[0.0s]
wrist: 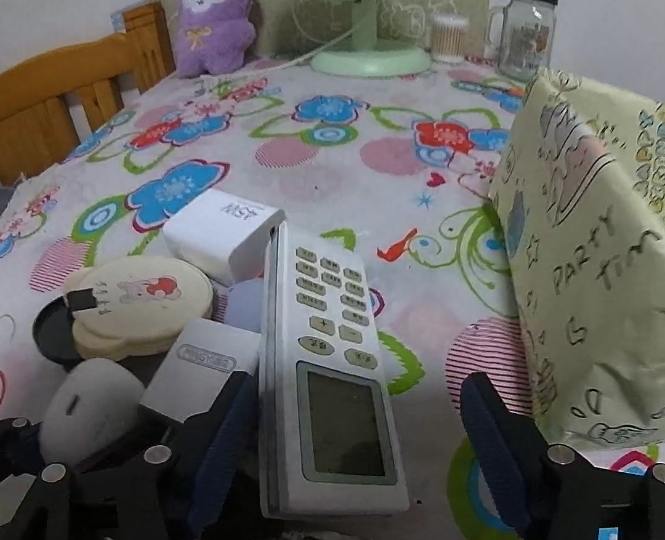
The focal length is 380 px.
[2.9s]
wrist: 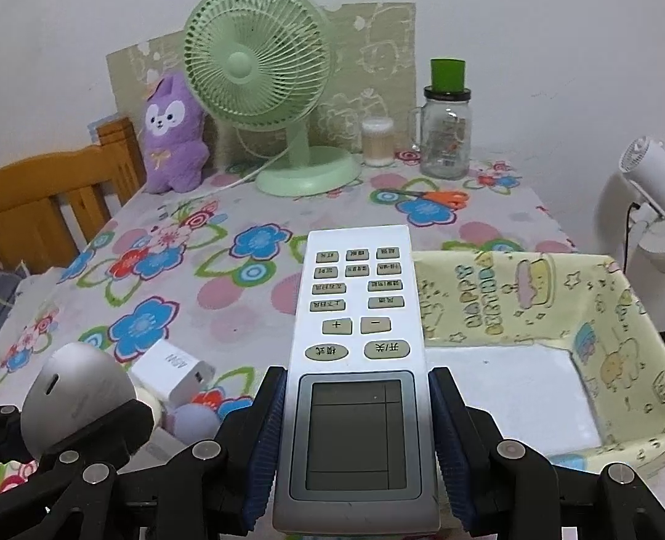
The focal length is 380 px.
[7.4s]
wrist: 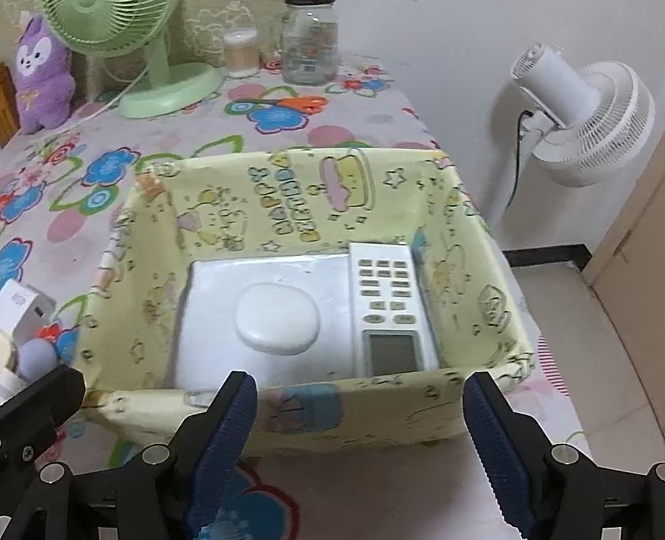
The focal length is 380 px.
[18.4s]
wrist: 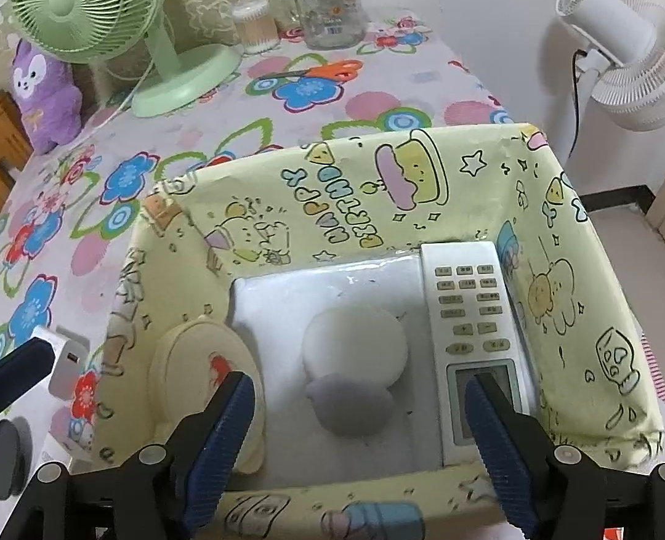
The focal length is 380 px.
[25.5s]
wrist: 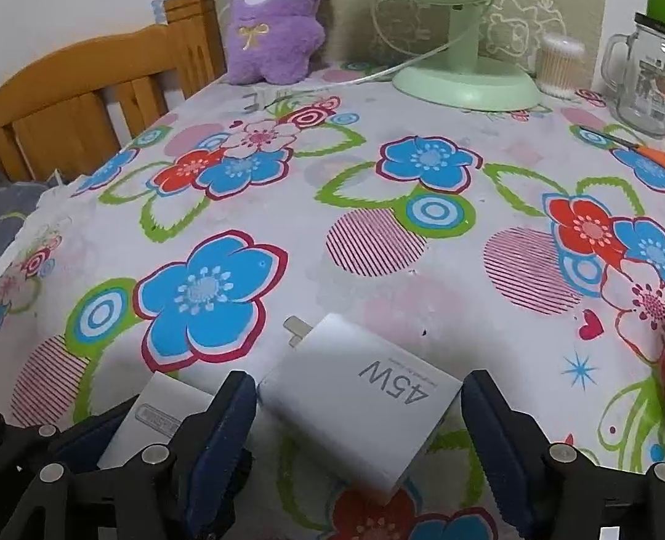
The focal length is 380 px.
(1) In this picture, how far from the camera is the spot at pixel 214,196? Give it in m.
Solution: 0.254 m
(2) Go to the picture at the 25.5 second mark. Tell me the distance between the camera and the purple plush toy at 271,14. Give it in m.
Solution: 0.375 m
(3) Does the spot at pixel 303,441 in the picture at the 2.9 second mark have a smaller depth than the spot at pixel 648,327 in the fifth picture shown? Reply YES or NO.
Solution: YES
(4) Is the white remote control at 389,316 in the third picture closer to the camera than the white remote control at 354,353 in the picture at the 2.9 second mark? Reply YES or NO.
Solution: NO
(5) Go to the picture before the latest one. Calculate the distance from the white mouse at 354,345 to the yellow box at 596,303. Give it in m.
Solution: 0.115 m
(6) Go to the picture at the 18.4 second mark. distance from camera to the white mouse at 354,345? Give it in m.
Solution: 0.187 m
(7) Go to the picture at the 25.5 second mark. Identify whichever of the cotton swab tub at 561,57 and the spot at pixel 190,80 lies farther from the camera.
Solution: the spot at pixel 190,80
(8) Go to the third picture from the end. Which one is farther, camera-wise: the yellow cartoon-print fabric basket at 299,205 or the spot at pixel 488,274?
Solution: the yellow cartoon-print fabric basket at 299,205
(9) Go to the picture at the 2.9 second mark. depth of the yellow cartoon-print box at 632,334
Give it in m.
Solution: 0.181 m
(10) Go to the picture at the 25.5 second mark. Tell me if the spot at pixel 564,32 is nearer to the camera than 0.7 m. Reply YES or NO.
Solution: YES
